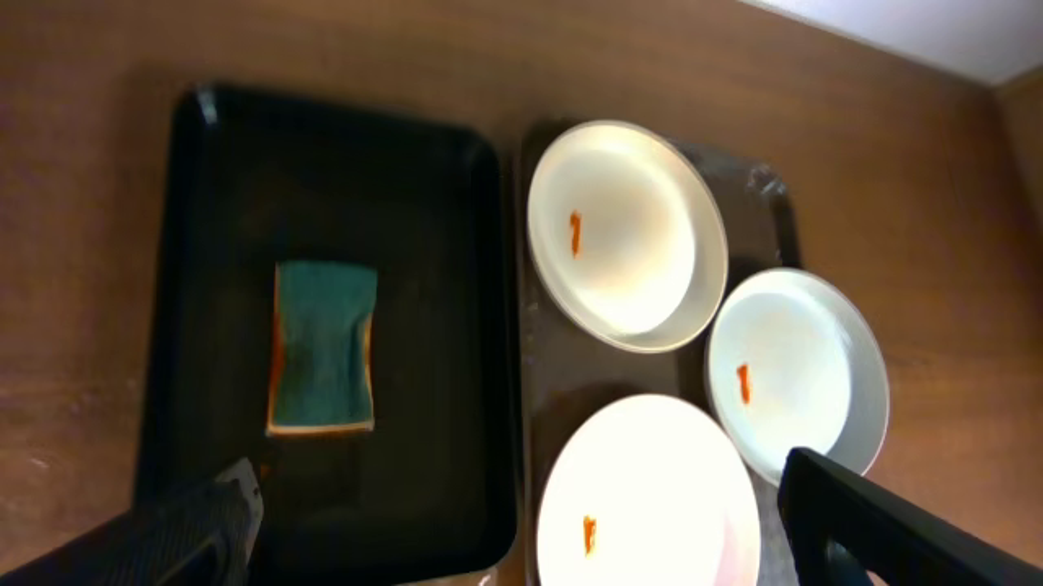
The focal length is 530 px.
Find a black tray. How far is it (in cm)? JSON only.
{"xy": [305, 179], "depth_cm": 33.8}
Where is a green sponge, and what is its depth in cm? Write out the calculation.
Position in the image: (320, 393)
Opposite edges: (319, 431), (324, 262)
Size in pixels = sqrt((324 - 319)^2 + (431 - 262)^2) = 169 px
Physical size: about 9.4 cm
Distance = focal length * physical size / size in pixels = 530 * 9.4 / 169 = 29.5 cm
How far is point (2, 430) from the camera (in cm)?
24.9
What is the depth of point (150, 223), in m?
0.30
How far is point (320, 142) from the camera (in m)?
0.35
